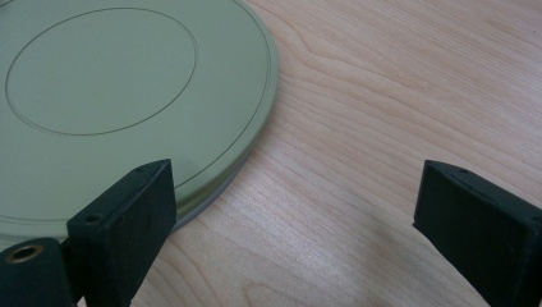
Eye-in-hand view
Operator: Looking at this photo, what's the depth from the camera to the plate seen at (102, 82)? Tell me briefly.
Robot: 11.3 centimetres, roughly.
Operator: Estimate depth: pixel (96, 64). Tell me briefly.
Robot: Looks like 11.8 centimetres.
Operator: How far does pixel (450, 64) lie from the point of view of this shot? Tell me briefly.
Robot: Pixel (450, 64) sits about 16.3 centimetres away.
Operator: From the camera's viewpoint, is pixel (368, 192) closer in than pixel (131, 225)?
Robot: no
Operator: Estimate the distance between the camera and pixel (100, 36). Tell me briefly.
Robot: Close to 12.9 centimetres.
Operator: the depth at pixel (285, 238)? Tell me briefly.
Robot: Close to 11.0 centimetres.
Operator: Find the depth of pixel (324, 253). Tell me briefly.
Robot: I'd estimate 10.8 centimetres.
